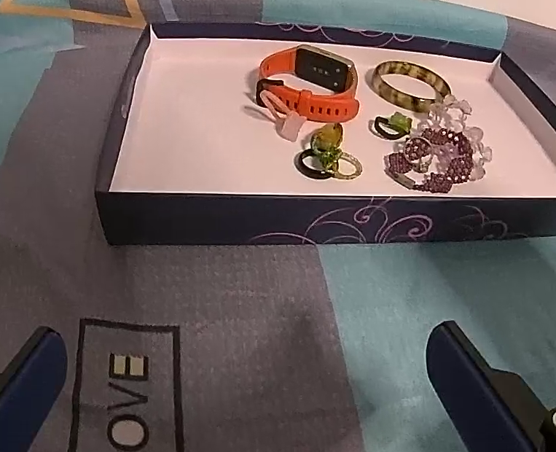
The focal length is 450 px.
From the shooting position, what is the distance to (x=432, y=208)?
19.4 cm

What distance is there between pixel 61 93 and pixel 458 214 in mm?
256

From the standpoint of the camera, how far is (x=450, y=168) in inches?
9.66

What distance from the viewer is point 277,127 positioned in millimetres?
260

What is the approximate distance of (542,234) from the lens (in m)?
0.22

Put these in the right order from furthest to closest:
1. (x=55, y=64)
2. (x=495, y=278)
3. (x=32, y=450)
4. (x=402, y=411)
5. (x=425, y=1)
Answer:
(x=425, y=1), (x=55, y=64), (x=495, y=278), (x=402, y=411), (x=32, y=450)

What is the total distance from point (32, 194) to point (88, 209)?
0.04 metres

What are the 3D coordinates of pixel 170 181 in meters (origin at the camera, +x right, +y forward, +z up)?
(-0.054, 0.219, 0.022)

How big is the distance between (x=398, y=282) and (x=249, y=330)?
7.1 centimetres

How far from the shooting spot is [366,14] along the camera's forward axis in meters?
0.37

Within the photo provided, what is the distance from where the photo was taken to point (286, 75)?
30.9cm

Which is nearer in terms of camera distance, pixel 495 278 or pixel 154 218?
pixel 154 218

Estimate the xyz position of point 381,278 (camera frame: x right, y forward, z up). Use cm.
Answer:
(4.7, 19.7, -2.4)

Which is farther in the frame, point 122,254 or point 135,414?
point 122,254

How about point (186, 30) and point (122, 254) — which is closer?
point (122, 254)

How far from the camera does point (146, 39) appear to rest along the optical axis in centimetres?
28.6

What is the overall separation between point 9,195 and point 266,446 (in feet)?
0.57

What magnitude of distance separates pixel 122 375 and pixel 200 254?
65 mm

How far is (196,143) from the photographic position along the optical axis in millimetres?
243

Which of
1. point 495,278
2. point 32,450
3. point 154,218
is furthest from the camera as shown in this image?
point 495,278

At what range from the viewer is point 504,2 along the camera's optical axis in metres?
0.38

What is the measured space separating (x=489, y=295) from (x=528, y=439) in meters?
0.14

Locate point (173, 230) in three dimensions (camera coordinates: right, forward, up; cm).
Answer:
(-4.4, 18.7, -0.2)
